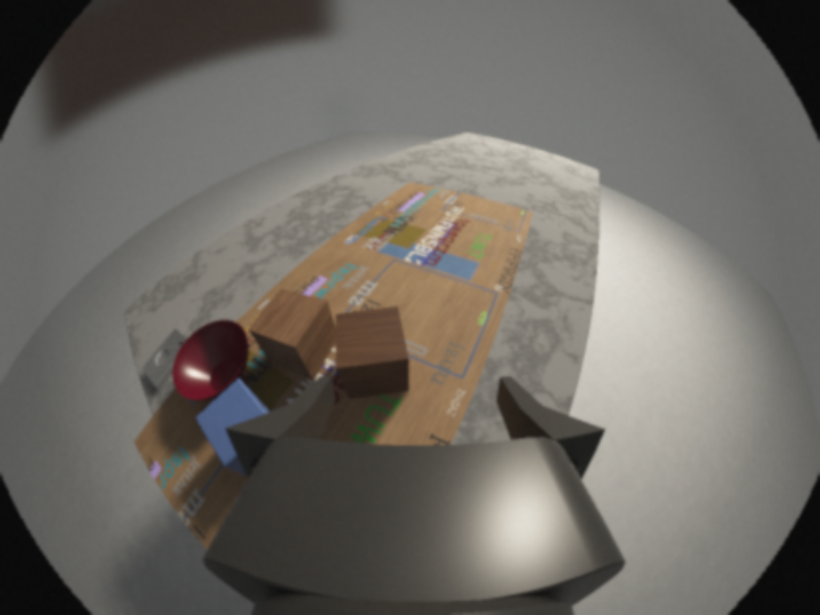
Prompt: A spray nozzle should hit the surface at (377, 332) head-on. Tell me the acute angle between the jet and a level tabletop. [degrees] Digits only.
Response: 90

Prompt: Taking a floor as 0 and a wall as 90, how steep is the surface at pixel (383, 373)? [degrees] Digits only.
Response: 90

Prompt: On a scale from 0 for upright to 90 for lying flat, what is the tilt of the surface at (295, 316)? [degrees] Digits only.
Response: 90

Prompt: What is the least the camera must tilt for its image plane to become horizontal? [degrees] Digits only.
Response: 44

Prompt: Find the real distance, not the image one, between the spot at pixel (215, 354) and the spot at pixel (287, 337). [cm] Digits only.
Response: 12

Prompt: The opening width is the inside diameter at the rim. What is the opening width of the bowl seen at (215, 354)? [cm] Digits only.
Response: 9

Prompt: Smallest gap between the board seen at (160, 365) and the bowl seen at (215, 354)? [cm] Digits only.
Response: 4

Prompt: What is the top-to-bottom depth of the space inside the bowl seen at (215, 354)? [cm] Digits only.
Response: 3

